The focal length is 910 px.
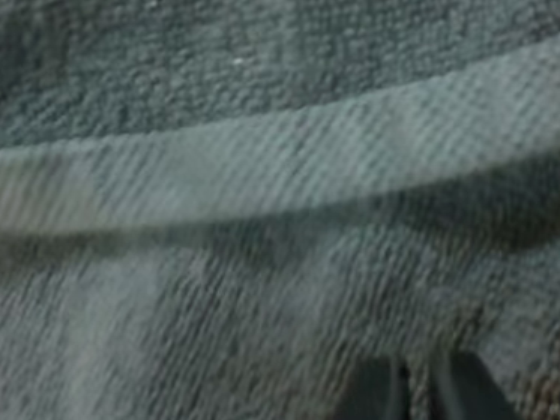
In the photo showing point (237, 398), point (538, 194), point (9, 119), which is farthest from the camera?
point (9, 119)

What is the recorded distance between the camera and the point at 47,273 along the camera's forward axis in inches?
7.32

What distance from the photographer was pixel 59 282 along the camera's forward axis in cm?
18.5

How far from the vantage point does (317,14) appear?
0.17m

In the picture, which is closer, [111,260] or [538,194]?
[538,194]

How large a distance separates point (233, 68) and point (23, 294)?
0.204ft

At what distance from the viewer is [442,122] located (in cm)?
15.5

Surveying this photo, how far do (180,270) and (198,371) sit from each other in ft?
0.06

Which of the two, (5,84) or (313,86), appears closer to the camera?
(313,86)

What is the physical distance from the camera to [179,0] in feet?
0.58

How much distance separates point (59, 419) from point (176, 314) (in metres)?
0.03

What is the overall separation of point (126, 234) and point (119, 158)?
1.5 cm

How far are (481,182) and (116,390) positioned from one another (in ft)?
0.26

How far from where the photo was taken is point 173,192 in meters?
0.18

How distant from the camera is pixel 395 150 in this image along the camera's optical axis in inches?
6.23

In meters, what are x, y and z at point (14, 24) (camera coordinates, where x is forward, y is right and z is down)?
(0.188, -0.052, -0.037)

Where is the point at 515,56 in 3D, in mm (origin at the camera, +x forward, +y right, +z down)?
(150, 39, -26)

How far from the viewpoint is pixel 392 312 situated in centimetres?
15.6

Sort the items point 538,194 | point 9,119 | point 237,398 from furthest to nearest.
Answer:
point 9,119, point 237,398, point 538,194

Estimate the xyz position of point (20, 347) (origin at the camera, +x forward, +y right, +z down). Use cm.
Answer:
(18.7, -5.1, 2.7)

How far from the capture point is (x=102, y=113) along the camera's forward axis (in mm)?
183

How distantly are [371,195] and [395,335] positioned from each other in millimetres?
25
